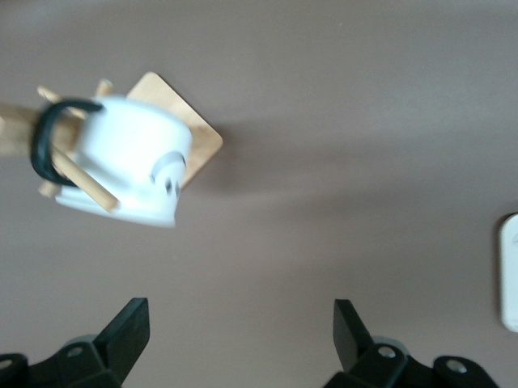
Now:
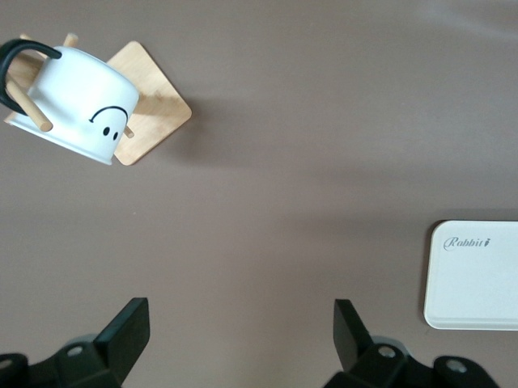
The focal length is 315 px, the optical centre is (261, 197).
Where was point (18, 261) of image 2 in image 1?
[56, 327]
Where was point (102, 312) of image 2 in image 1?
[154, 368]
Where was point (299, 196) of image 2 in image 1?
[351, 212]
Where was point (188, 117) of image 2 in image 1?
[220, 145]
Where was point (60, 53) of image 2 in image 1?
[101, 106]
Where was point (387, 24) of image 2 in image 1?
[421, 12]
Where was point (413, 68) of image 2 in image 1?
[455, 55]
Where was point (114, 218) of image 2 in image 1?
[153, 266]
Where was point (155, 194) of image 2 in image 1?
[195, 233]
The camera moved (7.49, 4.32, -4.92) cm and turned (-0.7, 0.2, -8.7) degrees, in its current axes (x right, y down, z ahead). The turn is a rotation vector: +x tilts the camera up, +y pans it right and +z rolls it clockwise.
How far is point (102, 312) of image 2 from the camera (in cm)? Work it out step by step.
In image 1: (154, 368)
Lens distortion: small
Without the rotation = (154, 368) rotated by (0.7, -0.2, 8.7) degrees = (129, 345)
Shift in y = 345 - 312 = 33 px
Pixels from centre = 345 - 197 = 148 px
Depth = (focal length * move down - pixels from centre * move ahead) / shift = (315 * 4.32 - 148 * (-4.92)) / 33 = (1360.8 - (-728.16)) / 33 = 2088.96 / 33 = 63.3 cm
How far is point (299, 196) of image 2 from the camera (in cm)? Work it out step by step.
In image 1: (351, 212)
Lens distortion: small
Without the rotation = (351, 212) rotated by (0.7, -0.2, 8.7) degrees = (347, 221)
Shift in x = 347 - 299 = 48 px
Pixels from centre = 347 - 261 = 86 px
Depth = (focal length * move right - pixels from centre * move ahead) / shift = (315 * 7.49 - 86 * (-4.92)) / 48 = (2359.35 - (-423.12)) / 48 = 2782.47 / 48 = 58.0 cm
